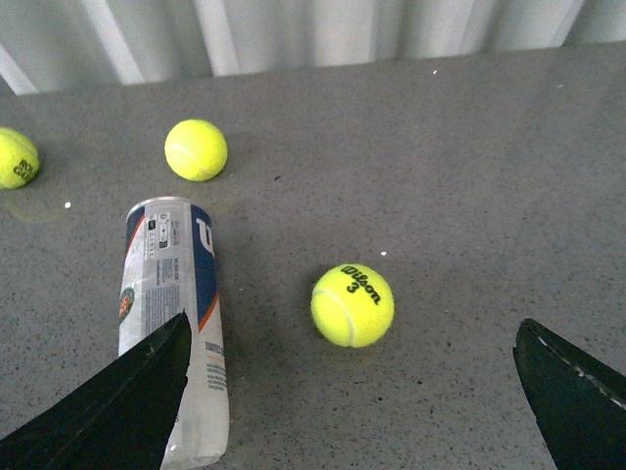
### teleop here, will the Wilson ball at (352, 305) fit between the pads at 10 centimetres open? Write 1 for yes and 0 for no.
1

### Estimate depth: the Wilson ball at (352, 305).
295 millimetres.

